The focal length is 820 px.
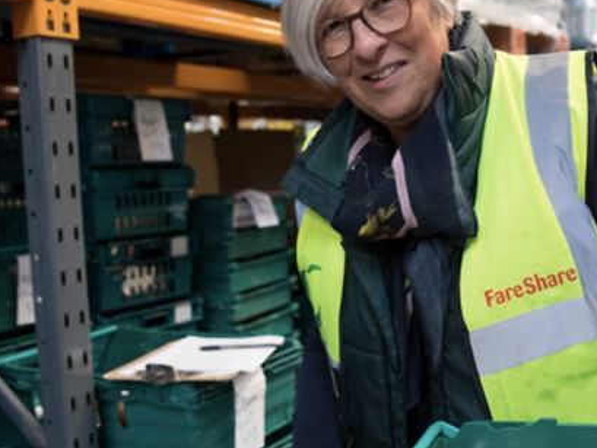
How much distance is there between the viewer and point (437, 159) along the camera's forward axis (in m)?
1.29

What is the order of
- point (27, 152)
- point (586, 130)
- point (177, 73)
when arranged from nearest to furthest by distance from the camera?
point (586, 130) → point (27, 152) → point (177, 73)

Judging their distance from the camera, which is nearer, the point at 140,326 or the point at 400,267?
the point at 400,267

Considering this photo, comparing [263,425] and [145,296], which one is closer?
[263,425]

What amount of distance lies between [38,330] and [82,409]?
227mm

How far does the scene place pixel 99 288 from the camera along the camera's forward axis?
2834 mm

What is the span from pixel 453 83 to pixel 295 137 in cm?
324

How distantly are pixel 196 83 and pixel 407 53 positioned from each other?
7.46ft

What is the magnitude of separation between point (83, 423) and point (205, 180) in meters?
2.28

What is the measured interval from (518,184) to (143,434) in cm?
122

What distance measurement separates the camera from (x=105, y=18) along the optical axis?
2.28 m

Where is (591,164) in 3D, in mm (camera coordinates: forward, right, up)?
(1237, 452, 92)

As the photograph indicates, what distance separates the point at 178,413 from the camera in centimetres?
203

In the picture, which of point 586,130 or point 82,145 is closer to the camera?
point 586,130

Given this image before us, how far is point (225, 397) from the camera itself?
2115 millimetres

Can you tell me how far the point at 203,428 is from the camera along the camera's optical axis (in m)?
2.04

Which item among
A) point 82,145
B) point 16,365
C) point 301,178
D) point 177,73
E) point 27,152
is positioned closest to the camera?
point 301,178

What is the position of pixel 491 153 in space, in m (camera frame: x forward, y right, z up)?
(1.32, 0.32, 0.11)

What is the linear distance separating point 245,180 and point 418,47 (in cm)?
302

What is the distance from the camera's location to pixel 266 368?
89.9 inches

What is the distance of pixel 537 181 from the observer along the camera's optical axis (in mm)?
1272

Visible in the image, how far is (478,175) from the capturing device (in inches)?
52.2

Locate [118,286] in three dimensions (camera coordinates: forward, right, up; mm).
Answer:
(2866, -617, -216)
